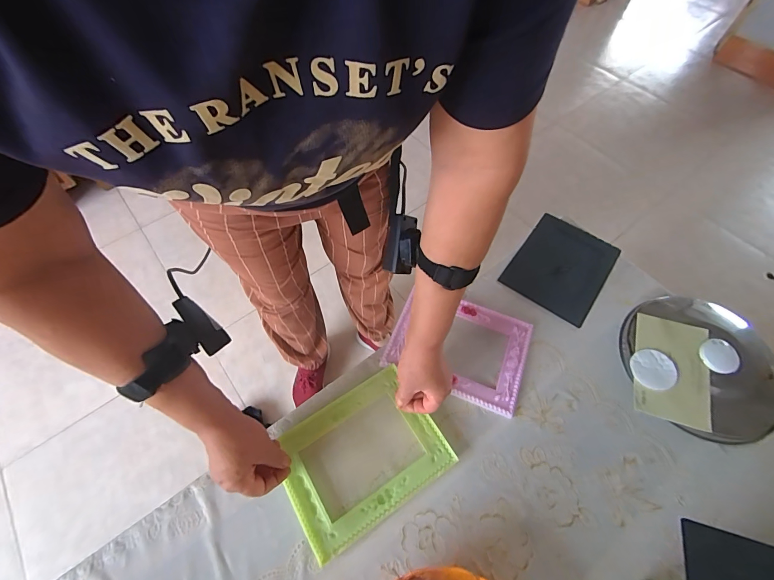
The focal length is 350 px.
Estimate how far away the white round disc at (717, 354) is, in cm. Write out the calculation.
Endpoints: (699, 355), (739, 355)
True size ≈ 5.7 cm
Size in the image = 739 − 699 = 40 px
Distance from the camera = focal length × true size / size in the image = 350 × 5.7 / 40 = 49.9 cm
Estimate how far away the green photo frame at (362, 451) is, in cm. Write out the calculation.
Endpoints: (295, 514), (431, 416)
True size ≈ 22.7 cm
Size in the image = √((431 − 295)² + (514 − 416)²) = 168 px
Distance from the camera = focal length × true size / size in the image = 350 × 22.7 / 168 = 47.3 cm
